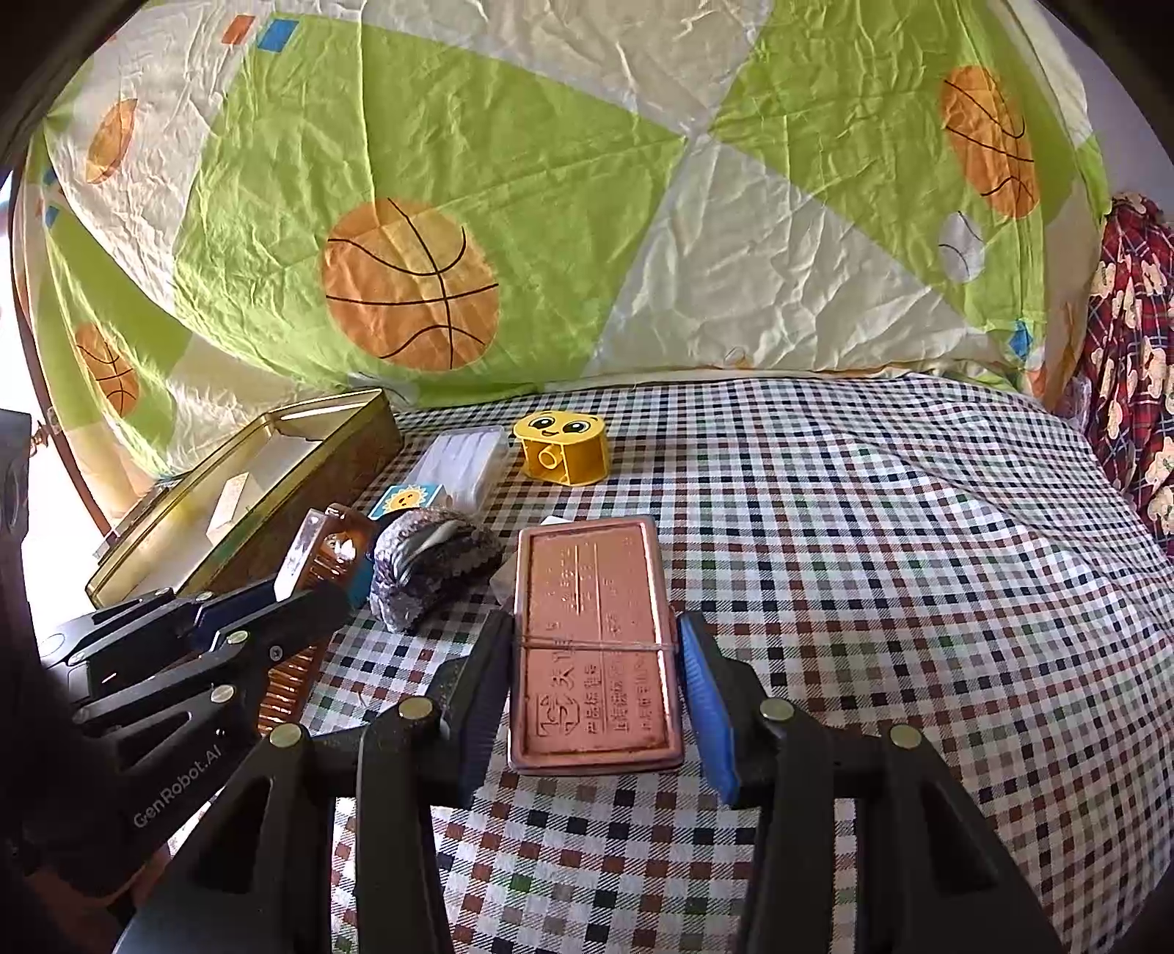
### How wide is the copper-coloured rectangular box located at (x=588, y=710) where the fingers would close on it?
around 4.0 cm

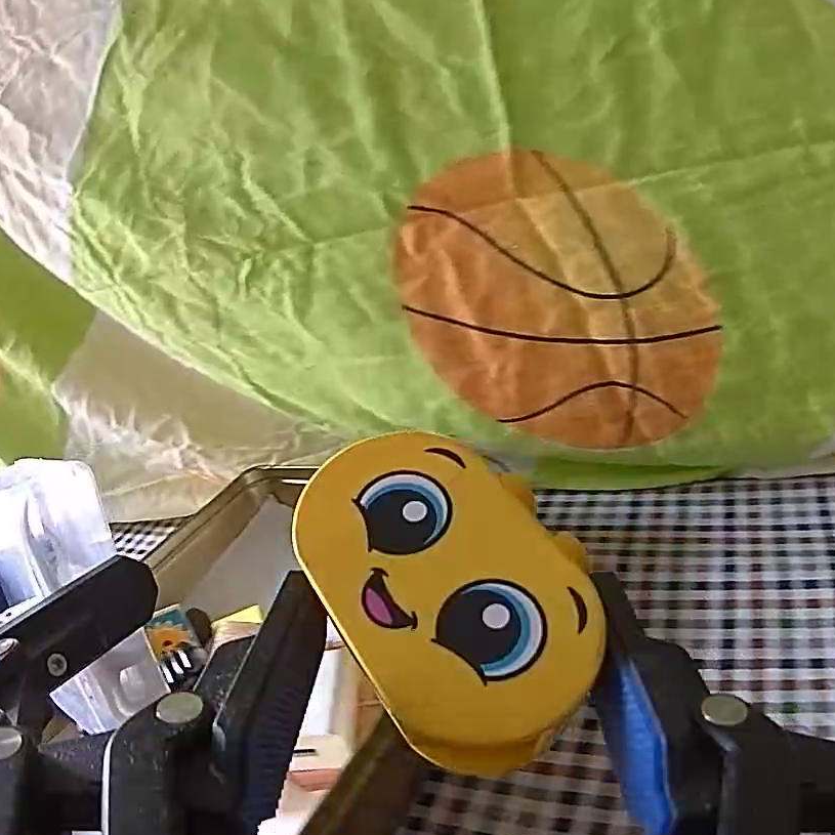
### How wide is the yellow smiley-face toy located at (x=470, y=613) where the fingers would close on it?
around 3.7 cm

